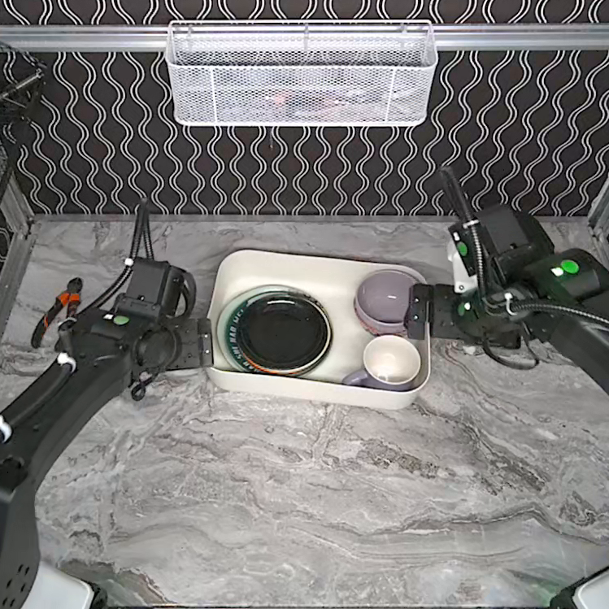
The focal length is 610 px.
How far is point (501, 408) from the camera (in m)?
0.97
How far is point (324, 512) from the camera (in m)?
0.87
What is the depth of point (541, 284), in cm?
53.9
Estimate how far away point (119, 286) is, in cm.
69.9
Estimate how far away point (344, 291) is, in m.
1.10
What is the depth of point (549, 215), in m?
1.26
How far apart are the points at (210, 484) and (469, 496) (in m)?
0.38
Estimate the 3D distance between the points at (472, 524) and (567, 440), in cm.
21.1
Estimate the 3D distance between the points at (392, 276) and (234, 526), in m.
0.47
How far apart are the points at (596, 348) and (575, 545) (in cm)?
48.1
